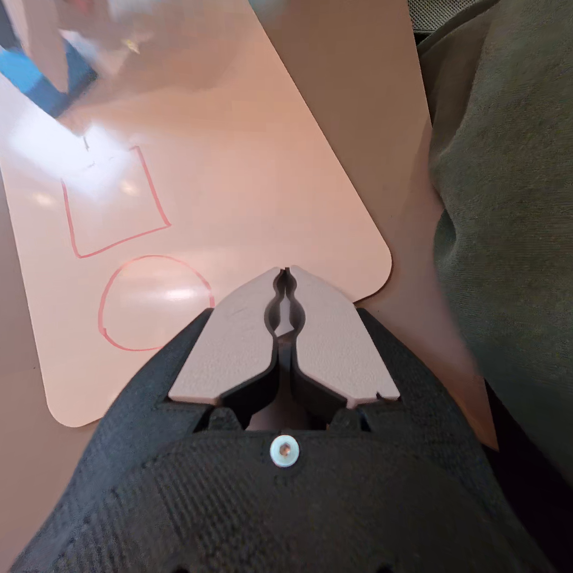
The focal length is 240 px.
1. Now determine: the spot at (24, 568) or the spot at (308, 255), which is farther from the camera?
[A] the spot at (308, 255)
[B] the spot at (24, 568)
A
2. Now determine: the spot at (231, 336) or the spot at (66, 442), which is farther from the camera?
[A] the spot at (66, 442)
[B] the spot at (231, 336)
A
3. Now determine: the spot at (517, 470) or the spot at (376, 81), which is farther from the camera?
[A] the spot at (517, 470)
[B] the spot at (376, 81)
B
4. Give me the depth of the spot at (6, 250).
[A] 18 cm
[B] 26 cm
A
5. I'd like to know the distance between the spot at (6, 250) and the spot at (24, 568).
[A] 13 cm
[B] 23 cm
B
